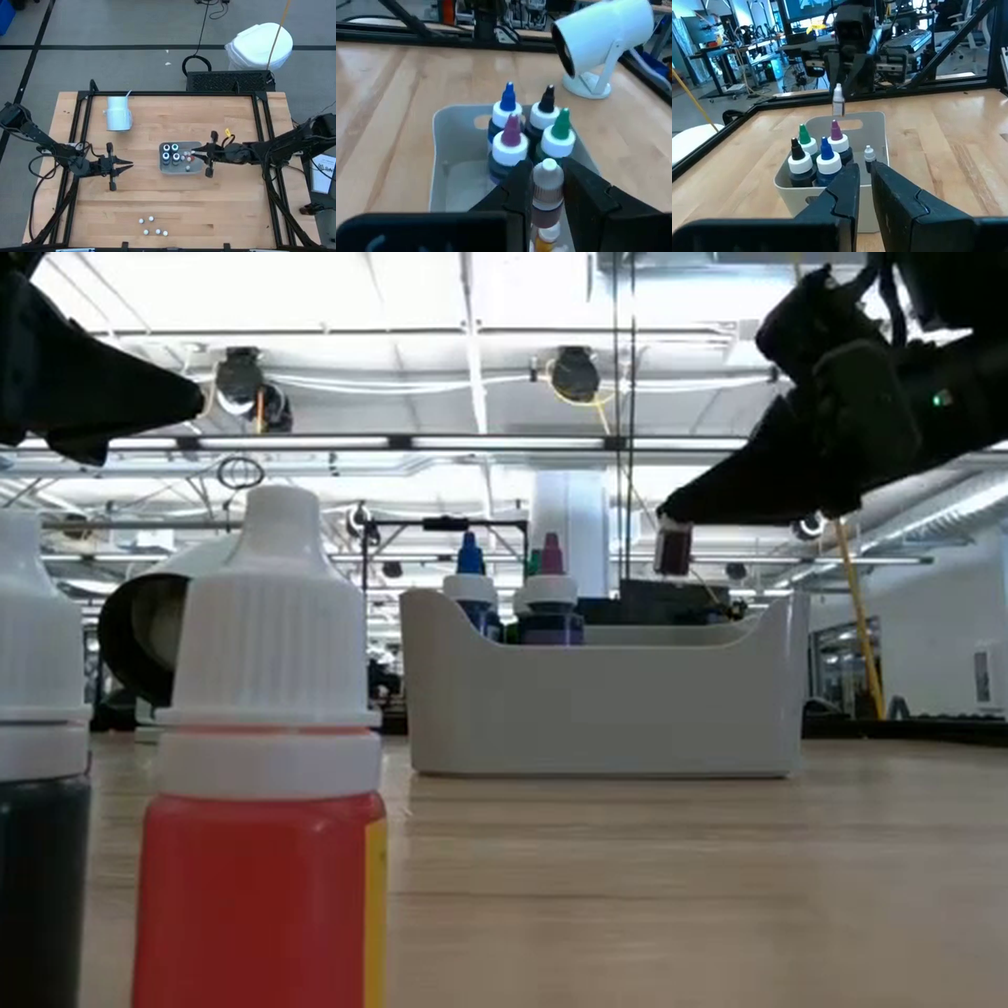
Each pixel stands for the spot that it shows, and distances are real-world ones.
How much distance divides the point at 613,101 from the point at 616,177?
0.20m

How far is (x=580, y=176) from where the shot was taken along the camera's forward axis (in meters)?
0.08

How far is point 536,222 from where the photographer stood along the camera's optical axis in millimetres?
112

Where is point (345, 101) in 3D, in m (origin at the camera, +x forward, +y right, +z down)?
(0.366, -0.238, -0.038)

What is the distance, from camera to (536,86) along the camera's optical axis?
0.45m

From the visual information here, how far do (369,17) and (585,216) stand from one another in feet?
2.43

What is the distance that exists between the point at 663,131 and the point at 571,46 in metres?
0.22

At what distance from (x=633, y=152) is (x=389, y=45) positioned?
1.793 ft

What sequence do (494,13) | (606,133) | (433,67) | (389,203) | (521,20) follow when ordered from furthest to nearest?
(521,20)
(494,13)
(433,67)
(606,133)
(389,203)

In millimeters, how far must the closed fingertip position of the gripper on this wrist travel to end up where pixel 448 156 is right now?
177

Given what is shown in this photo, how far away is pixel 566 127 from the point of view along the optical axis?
0.18 metres

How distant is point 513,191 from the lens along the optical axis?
7.1 centimetres

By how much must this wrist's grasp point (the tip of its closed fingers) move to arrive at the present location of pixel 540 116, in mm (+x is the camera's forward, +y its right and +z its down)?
(98, 13, -28)

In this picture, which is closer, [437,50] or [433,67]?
[433,67]

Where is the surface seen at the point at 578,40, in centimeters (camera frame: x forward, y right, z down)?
(36.0, 12.1, -14.0)

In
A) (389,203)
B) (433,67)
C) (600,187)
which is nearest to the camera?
(600,187)

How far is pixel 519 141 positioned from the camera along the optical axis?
17.5 cm

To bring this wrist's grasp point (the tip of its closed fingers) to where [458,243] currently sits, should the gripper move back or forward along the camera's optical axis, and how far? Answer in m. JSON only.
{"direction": "back", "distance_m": 0.070}

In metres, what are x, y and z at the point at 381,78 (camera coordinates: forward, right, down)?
(0.423, -0.217, -0.084)

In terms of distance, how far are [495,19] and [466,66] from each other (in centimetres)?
15.4

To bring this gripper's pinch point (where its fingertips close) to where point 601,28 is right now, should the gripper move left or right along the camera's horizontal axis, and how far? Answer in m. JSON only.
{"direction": "right", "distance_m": 0.136}

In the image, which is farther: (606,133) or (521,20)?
(521,20)

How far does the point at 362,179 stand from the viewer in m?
0.26

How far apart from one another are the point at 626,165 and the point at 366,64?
19.48 inches

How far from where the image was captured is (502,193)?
0.07m

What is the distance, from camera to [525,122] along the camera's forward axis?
0.22m

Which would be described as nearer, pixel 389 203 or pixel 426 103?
pixel 389 203
